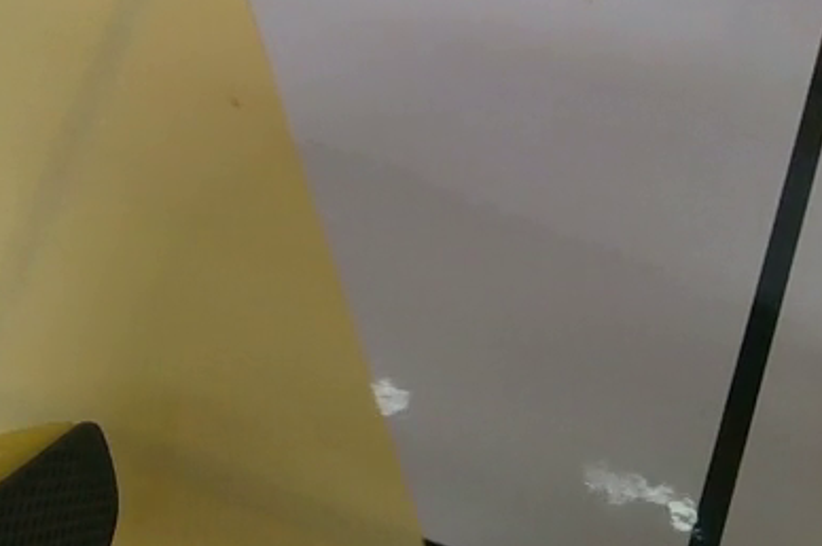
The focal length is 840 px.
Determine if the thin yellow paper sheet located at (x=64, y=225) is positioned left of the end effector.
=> Yes
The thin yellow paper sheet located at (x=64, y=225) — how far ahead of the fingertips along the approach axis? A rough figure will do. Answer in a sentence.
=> Measured along the approach axis, the fingertips are short of the thin yellow paper sheet located at (x=64, y=225) by 3 centimetres.
